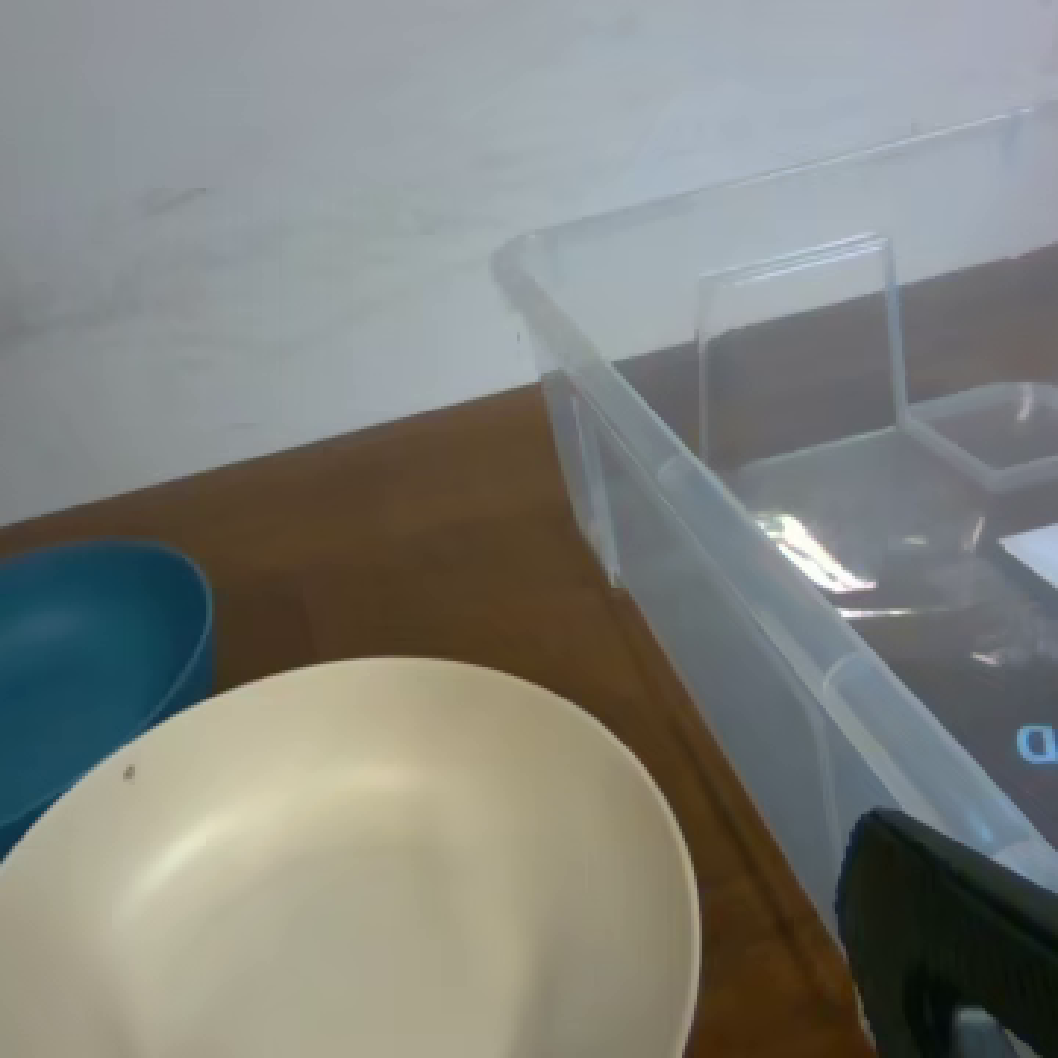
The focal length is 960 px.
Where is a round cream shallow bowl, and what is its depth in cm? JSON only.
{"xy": [365, 871], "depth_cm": 31.3}
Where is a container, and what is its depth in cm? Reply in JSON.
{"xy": [938, 357], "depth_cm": 46.5}
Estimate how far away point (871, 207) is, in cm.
42.7
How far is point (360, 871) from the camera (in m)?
0.313
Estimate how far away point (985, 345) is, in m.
0.465
